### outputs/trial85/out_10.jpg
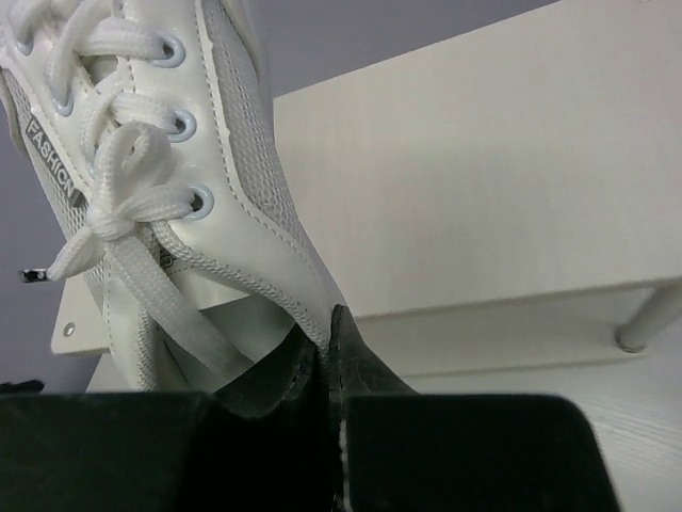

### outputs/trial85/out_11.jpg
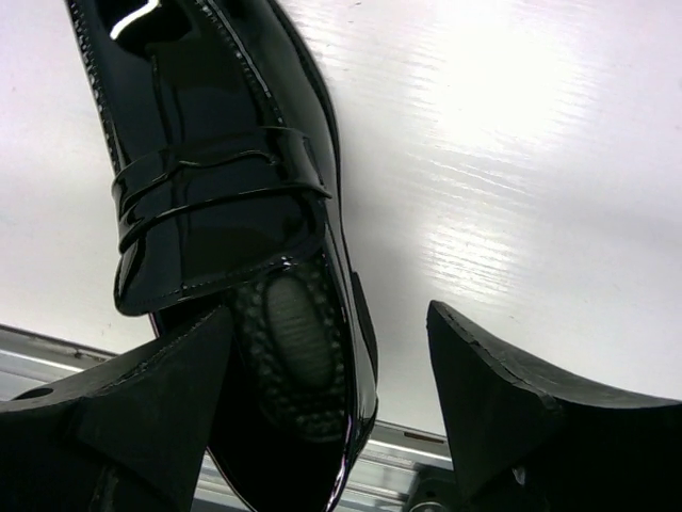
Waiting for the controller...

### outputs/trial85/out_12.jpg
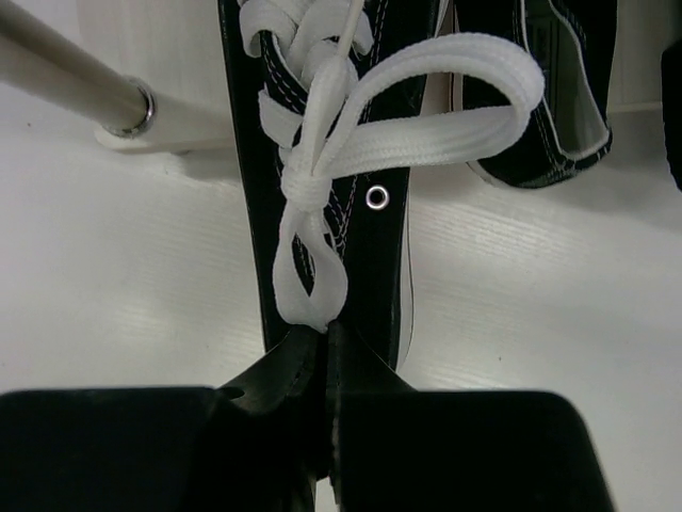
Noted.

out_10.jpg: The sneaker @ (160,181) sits 102 mm from the camera.
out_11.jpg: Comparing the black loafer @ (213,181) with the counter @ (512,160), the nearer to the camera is the black loafer.
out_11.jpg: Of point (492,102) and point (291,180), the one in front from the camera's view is point (291,180).
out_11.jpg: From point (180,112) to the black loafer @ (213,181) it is 36 mm.
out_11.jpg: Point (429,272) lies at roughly 245 mm from the camera.
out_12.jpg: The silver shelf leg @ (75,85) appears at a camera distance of 155 mm.
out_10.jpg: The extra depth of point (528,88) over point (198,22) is 147 mm.
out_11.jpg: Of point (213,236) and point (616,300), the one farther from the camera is point (616,300).
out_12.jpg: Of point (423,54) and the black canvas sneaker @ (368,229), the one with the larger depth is the black canvas sneaker @ (368,229).
